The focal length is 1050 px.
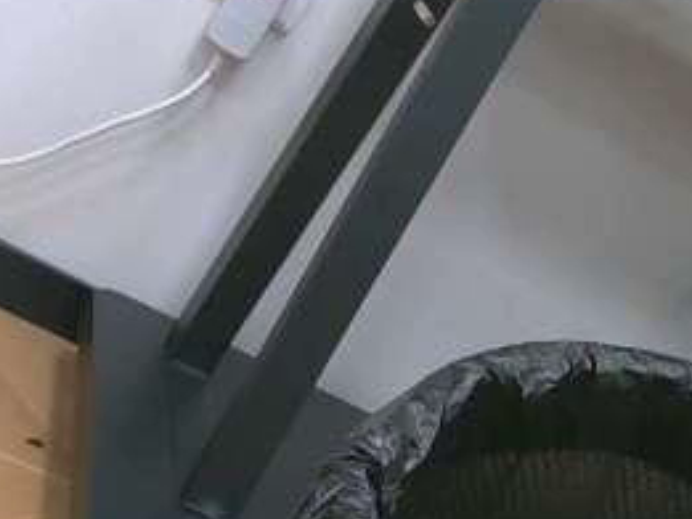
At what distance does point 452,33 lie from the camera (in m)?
0.66

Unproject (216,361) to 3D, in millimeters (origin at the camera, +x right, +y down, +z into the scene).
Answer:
(-111, 88, 884)

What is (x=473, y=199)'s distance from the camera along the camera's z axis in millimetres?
1012

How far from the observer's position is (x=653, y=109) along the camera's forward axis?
1008 millimetres

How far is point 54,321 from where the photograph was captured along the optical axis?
98.0 centimetres

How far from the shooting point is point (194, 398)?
0.84 metres

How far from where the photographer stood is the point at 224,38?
88.4 cm

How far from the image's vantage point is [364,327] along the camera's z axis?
1.04 meters

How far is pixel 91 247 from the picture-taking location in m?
0.97

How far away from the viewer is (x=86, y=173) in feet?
3.09

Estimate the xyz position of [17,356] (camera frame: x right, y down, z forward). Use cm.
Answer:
(-29.7, 8.6, 91.6)

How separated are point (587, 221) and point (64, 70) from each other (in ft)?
1.67

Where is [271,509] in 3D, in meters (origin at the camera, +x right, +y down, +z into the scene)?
(-0.055, 0.186, 0.759)

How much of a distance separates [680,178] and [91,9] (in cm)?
56.7

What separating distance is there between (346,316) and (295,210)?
0.596 feet

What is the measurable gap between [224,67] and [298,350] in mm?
343
